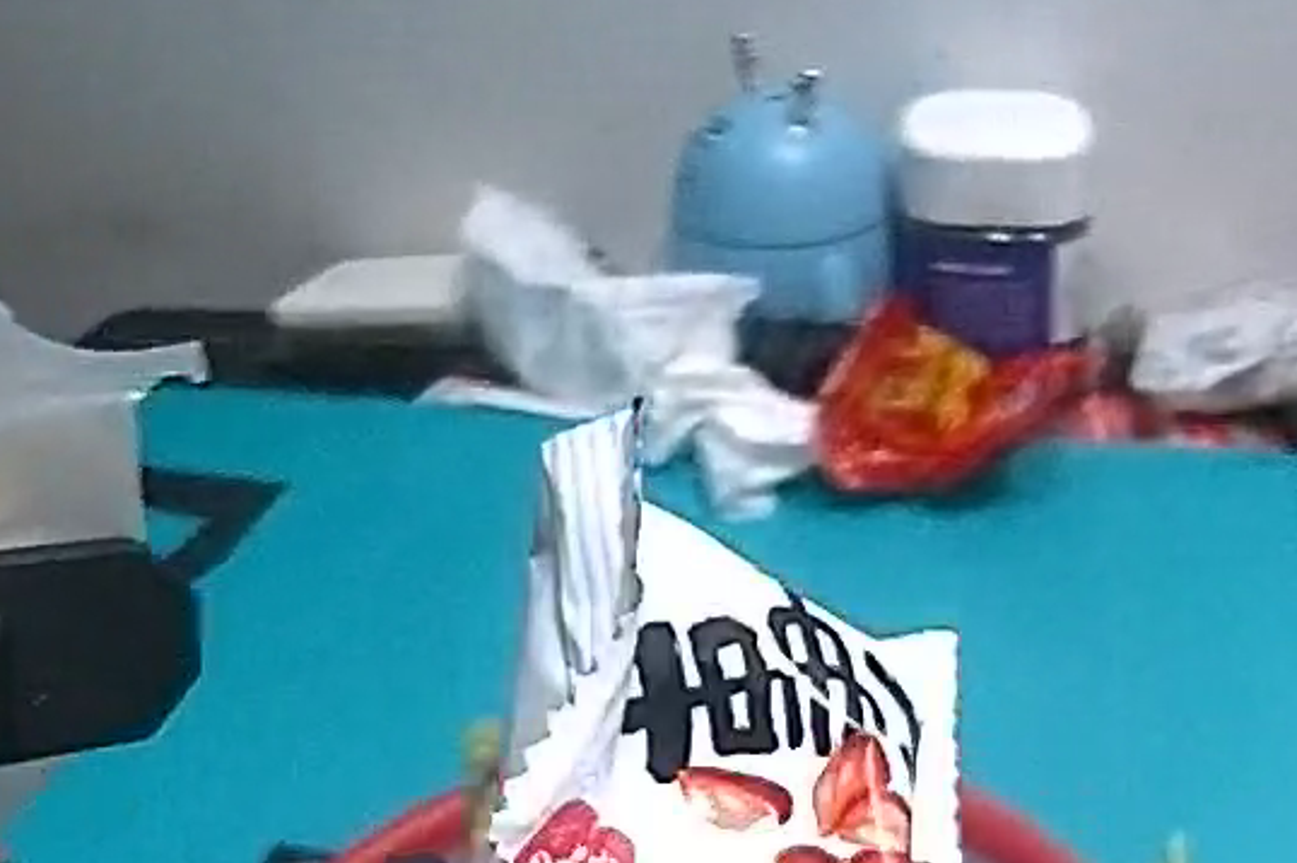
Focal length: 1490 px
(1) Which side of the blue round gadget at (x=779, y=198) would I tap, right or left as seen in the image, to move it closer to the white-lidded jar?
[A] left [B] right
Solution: A
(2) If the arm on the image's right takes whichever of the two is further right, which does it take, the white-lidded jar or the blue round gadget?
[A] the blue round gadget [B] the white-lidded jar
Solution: B
